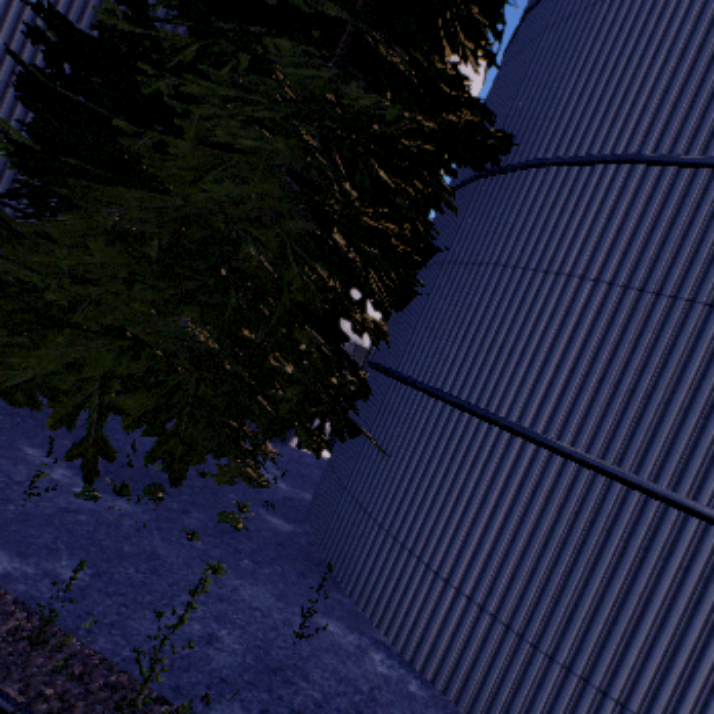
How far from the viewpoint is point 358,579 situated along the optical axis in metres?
8.10

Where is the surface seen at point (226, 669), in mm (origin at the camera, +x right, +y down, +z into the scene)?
(-1058, 2620, 5426)

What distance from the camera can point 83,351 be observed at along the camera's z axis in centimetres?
966

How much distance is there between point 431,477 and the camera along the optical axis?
7627 mm

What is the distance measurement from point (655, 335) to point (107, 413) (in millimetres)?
6749

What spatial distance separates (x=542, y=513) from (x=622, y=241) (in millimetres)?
2911

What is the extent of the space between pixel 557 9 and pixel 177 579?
8893 millimetres

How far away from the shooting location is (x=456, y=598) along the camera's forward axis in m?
6.63

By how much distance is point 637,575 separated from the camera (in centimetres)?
535

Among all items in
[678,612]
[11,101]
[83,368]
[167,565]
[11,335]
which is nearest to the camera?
[678,612]

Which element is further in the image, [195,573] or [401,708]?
[195,573]

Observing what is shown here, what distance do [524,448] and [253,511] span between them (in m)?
5.06

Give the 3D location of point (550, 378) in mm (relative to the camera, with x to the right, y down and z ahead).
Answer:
(2050, 242, 6665)

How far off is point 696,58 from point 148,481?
860 cm

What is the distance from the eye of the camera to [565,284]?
6.95 meters

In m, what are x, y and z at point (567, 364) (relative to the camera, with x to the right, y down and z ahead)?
(2.19, 0.09, 6.57)

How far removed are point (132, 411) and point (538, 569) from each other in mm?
5687

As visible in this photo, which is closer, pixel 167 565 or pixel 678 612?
pixel 678 612

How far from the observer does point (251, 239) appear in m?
8.52

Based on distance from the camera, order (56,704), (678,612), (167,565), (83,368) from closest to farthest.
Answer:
(56,704)
(678,612)
(167,565)
(83,368)

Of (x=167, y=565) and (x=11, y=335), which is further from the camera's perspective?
(x=11, y=335)

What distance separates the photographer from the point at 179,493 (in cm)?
971

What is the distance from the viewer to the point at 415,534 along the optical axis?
24.6 ft
